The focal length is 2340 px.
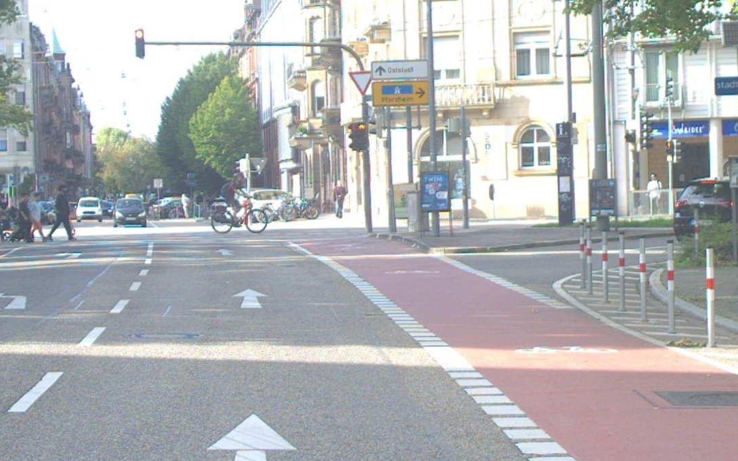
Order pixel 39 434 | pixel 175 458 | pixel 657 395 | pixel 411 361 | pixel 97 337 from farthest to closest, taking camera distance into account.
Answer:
pixel 97 337
pixel 411 361
pixel 657 395
pixel 39 434
pixel 175 458

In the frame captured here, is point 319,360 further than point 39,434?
Yes

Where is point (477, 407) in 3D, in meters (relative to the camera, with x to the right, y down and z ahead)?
(0.73, 1.18, 15.68)

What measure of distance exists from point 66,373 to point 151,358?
1.80 meters

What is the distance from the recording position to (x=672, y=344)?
22.1 m

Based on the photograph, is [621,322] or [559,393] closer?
[559,393]

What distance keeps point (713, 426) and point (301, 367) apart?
5243mm

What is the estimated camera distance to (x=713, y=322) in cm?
2547

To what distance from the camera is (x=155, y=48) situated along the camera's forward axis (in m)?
68.1

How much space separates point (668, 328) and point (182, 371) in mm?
7577

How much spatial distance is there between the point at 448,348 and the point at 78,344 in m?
3.40

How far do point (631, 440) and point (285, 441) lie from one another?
6.69 ft

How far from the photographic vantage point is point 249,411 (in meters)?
15.5

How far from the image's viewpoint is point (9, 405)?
1584cm

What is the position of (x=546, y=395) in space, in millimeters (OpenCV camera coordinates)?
(1259, 1161, 16603)

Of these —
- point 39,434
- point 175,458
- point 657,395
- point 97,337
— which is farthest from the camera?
point 97,337

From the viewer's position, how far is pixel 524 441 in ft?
45.0

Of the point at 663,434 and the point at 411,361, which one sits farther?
the point at 411,361

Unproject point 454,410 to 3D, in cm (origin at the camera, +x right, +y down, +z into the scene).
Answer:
(57, 120, 1562)

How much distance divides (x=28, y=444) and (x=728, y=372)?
277 inches

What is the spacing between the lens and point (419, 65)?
60.2 meters

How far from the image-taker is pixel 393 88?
59859 mm

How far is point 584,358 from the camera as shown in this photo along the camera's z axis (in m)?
20.2
